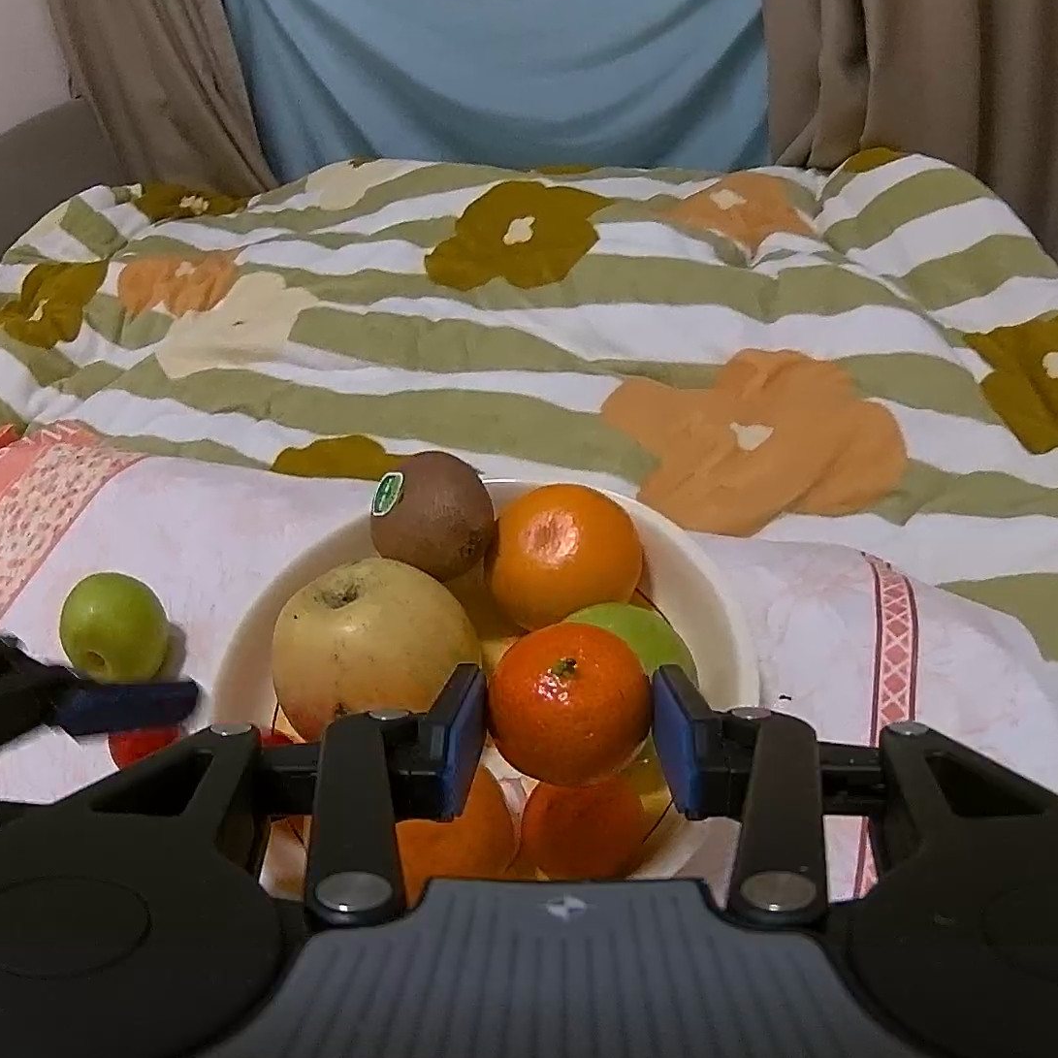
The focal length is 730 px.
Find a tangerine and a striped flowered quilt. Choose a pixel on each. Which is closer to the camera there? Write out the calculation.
Tangerine: at (565, 550), depth: about 25.8 cm
Striped flowered quilt: at (856, 353), depth: about 67.2 cm
Compare the depths: 25.8 < 67.2
Closer to the camera: tangerine
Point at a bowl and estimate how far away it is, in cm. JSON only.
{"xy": [685, 585], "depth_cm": 26.9}
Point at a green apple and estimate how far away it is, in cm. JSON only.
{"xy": [113, 629], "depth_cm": 26.4}
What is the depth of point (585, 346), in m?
0.76
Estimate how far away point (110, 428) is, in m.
0.83
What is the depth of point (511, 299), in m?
0.83
